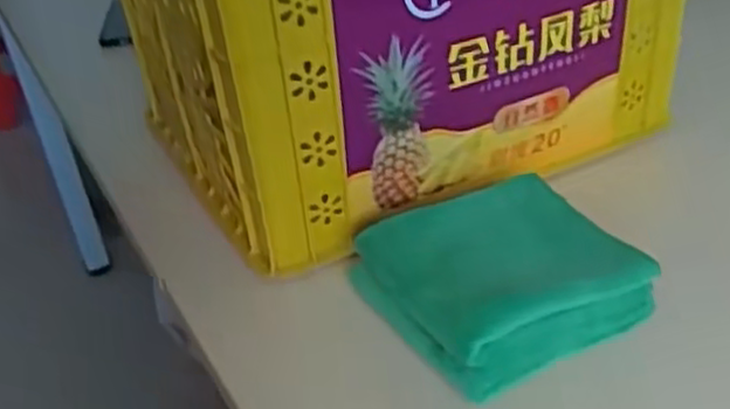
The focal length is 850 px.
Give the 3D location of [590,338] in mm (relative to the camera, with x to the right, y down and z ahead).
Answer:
(162, 96, 611)

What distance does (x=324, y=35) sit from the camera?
0.64 metres

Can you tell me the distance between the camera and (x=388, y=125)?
0.70 m

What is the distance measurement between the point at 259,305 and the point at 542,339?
1.49 meters

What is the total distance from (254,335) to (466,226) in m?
1.45

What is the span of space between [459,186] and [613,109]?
18.9cm

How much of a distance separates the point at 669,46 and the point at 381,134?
355 millimetres

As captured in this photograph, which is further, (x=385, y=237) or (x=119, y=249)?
(x=119, y=249)

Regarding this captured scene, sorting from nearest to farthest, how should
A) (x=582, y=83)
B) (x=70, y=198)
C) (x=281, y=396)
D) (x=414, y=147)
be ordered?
1. (x=414, y=147)
2. (x=582, y=83)
3. (x=281, y=396)
4. (x=70, y=198)

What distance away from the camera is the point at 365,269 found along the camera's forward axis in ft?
2.23

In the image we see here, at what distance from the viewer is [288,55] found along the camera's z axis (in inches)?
24.96

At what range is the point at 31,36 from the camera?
74.60 inches

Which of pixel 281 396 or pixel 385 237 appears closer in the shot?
pixel 385 237

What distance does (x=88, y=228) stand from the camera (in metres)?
2.23

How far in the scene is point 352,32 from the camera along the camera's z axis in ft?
2.40

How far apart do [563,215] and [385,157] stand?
154 mm

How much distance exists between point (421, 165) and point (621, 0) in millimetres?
257

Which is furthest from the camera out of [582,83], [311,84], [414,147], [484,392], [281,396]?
[281,396]

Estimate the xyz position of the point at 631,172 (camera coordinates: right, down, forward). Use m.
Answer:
(0.259, -0.031, 0.827)

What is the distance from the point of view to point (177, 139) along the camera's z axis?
0.94 m

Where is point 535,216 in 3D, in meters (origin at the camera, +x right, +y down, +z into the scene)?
(0.135, 0.010, 0.675)

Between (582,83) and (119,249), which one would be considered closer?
(582,83)

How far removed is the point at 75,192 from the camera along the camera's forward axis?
2.12m
